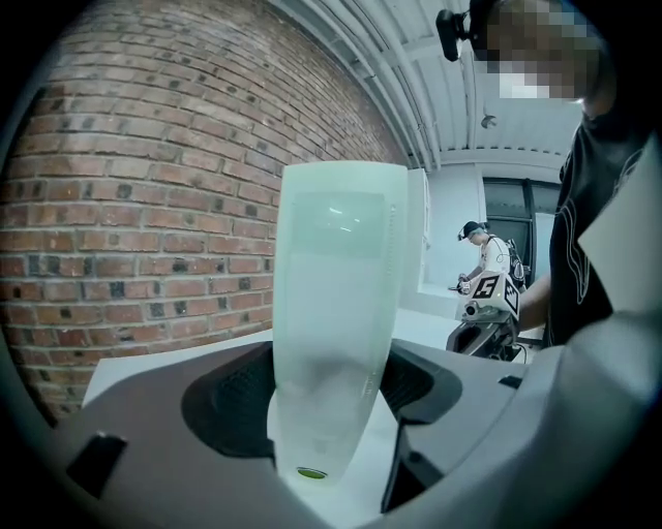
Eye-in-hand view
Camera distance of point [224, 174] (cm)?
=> ~37.5 centimeters.
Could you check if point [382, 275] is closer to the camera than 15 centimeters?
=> Yep.
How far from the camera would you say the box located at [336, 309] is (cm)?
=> ~6.4 centimeters.
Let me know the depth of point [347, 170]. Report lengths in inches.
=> ~2.4 inches.
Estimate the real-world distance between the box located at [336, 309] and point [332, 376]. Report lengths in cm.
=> ~3.7 centimeters.
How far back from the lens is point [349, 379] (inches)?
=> ~2.6 inches.
